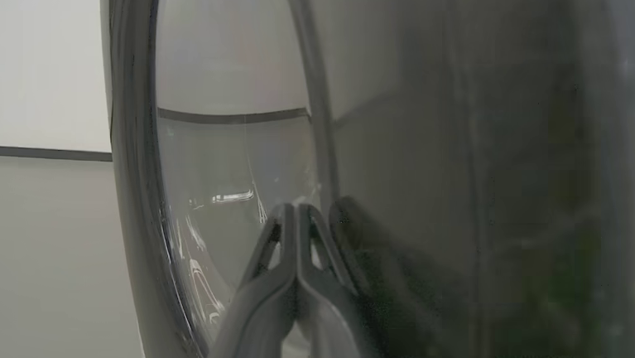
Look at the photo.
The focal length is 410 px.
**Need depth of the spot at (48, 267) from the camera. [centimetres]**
82.3

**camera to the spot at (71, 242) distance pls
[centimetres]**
91.4

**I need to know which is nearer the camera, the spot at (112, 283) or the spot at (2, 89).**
spot at (112, 283)

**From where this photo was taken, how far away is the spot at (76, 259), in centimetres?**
85.7

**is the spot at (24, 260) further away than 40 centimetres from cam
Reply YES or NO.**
YES

